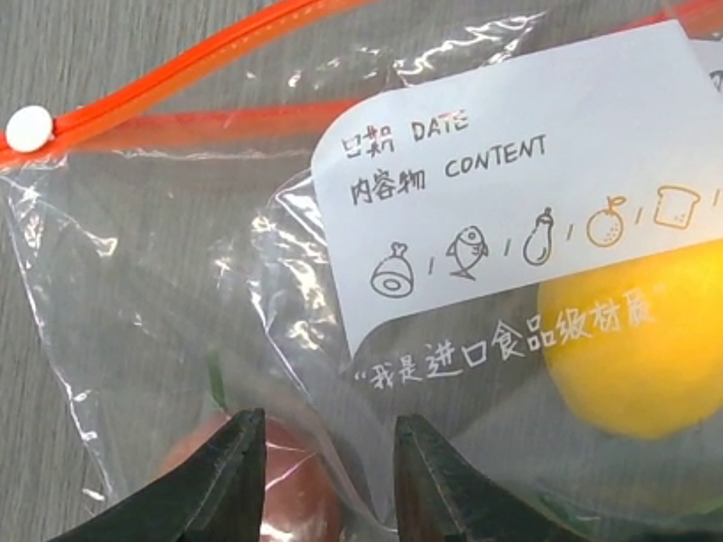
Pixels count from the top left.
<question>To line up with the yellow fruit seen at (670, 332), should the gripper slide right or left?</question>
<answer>Right.</answer>
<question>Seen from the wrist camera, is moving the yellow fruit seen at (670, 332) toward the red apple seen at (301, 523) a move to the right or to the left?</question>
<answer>Left.</answer>
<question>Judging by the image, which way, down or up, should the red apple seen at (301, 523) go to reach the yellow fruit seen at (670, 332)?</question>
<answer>Up.</answer>
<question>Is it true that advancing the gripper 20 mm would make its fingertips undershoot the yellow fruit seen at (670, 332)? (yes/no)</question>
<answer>Yes.</answer>
